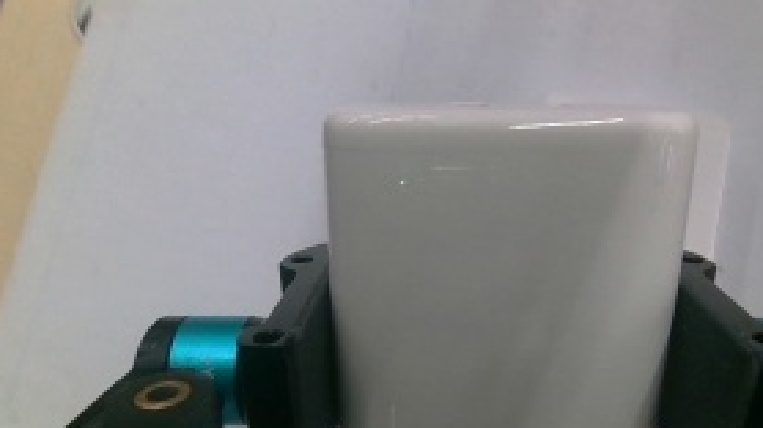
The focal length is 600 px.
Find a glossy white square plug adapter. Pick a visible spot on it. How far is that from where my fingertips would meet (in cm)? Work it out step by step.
Where the fingertips would meet: at (487, 322), depth ≈ 11.4 cm
Glossy white square plug adapter: at (506, 209), depth ≈ 8.3 cm
Forward = object depth − fingertip depth = 8.3 − 11.4 = -3.1 cm
Right of the fingertips ≈ 0.0 cm
Down from the fingertips ≈ -1.8 cm
Total distance = √(forward² + right² + down²) = √((-3.1)² + 0.0² + (-1.8)²) = 3.6 cm
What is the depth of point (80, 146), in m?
0.358
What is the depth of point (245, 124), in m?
0.345
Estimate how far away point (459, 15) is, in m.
0.340
